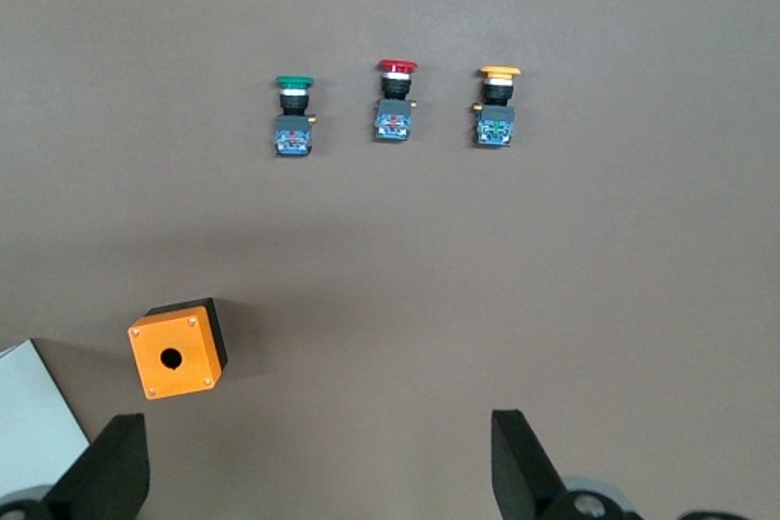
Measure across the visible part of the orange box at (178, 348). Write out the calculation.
Actual size ≈ 8.8 cm
Edges: (134, 358), (222, 340)
Size in the image = √((222 - 134)² + (358 - 340)²) = 90 px
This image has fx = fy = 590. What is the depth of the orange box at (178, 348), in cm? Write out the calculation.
Depth = focal length × actual size / size in the image = 590 × 8.8 / 90 = 57.7 cm
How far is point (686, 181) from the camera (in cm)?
61.3
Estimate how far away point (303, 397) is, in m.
0.656
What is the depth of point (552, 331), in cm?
64.0
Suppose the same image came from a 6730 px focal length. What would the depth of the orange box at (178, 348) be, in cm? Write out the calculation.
Depth = focal length × actual size / size in the image = 6730 × 8.8 / 90 = 658.0 cm
